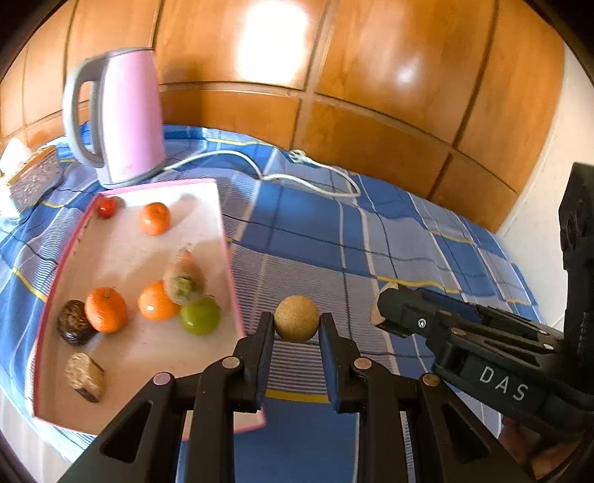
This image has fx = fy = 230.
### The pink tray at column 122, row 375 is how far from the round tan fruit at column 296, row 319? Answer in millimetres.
Around 148 mm.

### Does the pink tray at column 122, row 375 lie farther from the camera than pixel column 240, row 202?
No

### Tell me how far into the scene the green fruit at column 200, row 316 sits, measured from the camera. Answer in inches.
It's 6.0 in away.

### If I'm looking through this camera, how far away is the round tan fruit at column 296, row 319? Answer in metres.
I'd say 0.111 m.

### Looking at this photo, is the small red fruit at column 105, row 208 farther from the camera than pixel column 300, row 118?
No

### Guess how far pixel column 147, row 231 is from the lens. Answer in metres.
Maybe 0.218 m.

